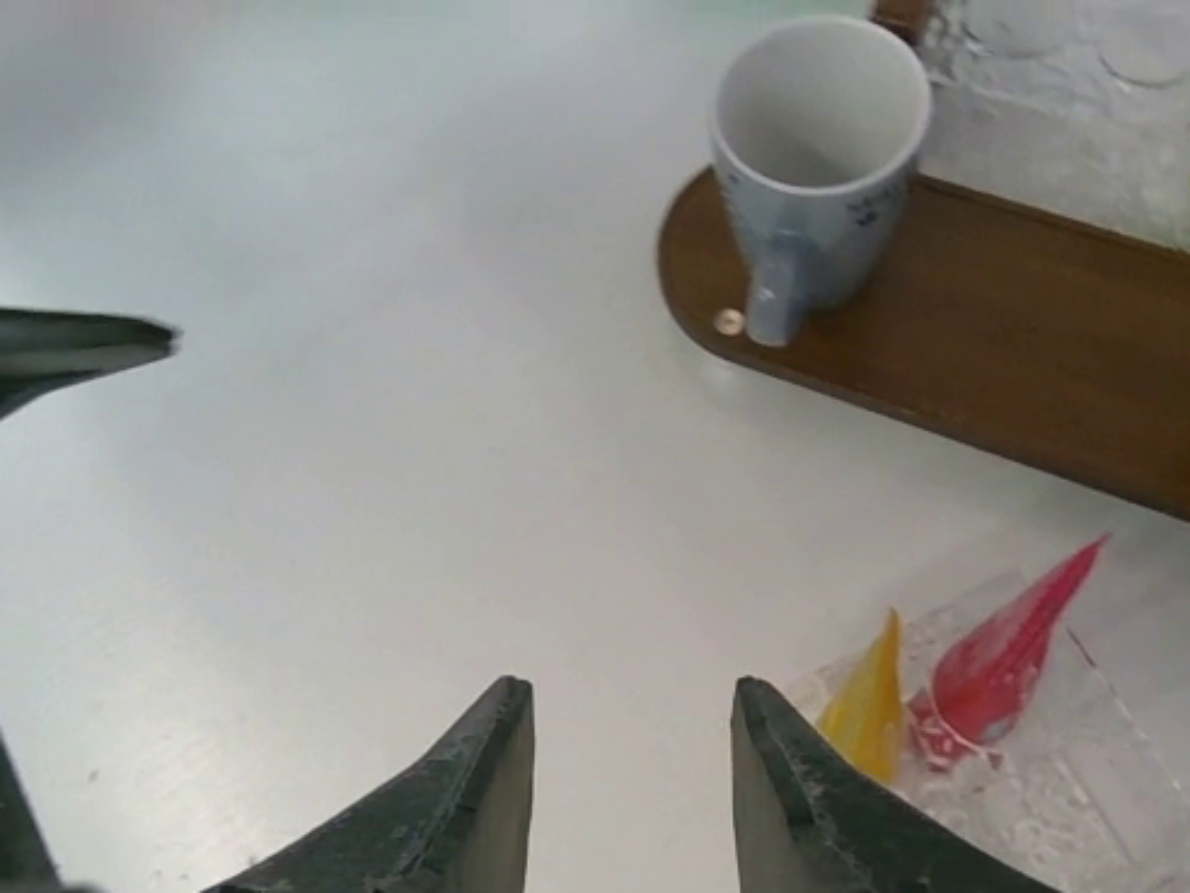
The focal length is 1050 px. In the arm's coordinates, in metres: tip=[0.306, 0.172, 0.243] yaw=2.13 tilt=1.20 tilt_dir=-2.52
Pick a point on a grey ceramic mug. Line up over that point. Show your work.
Grey ceramic mug: pixel (825, 98)
Where the gripper would land: (731, 824)
Offset right in the image ≈ 0.042 m
Offset up in the image ≈ 0.231 m
Image right, in the arm's axes = (cos(yaw), sin(yaw)) = (cos(2.13), sin(2.13)) = (-0.531, 0.848)
Image up, in the arm's axes = (-sin(yaw), cos(yaw)) = (-0.848, -0.531)
Move = offset right × image right + offset up × image up = 0.042 × (-0.531, 0.848) + 0.231 × (-0.848, -0.531) = (-0.218, -0.087) m
New position = tip + move = (0.306, 0.172) + (-0.218, -0.087) = (0.088, 0.085) m
Length of the move = √((-0.218)² + (-0.087)²) = 0.235 m
Lined up before moving (within 0.02 m)? 0.235 ≥ 0.02, so no
